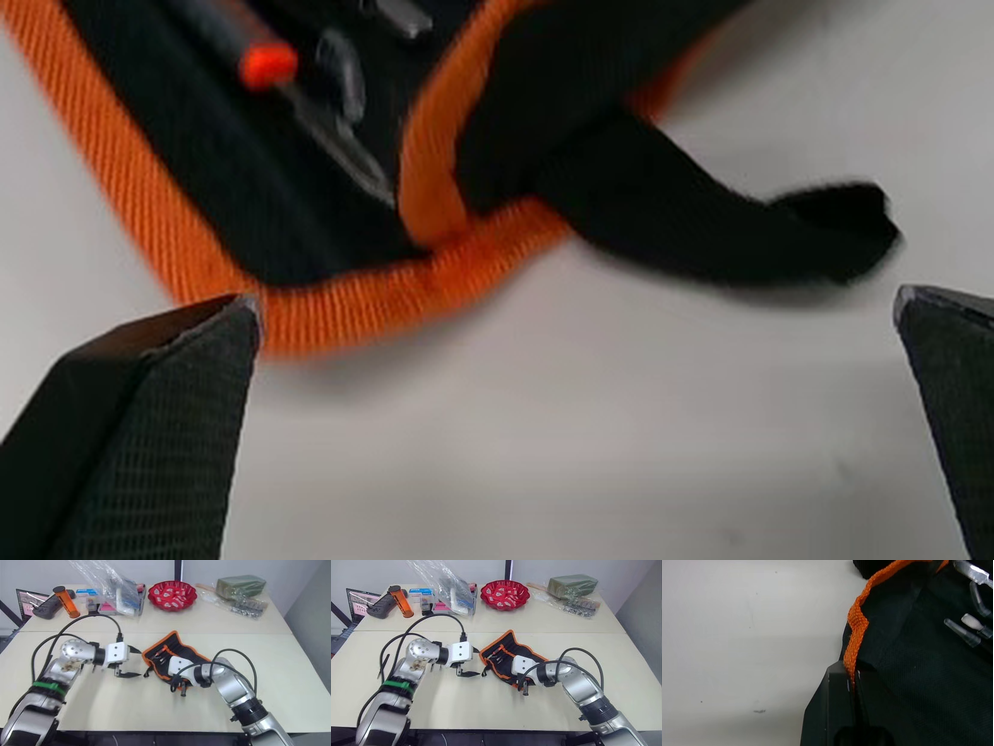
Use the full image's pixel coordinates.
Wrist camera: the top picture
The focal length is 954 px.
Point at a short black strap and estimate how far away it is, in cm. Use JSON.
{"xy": [752, 225], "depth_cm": 13.4}
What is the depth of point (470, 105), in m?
0.125
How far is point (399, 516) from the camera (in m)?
0.142
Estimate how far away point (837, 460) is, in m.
0.117
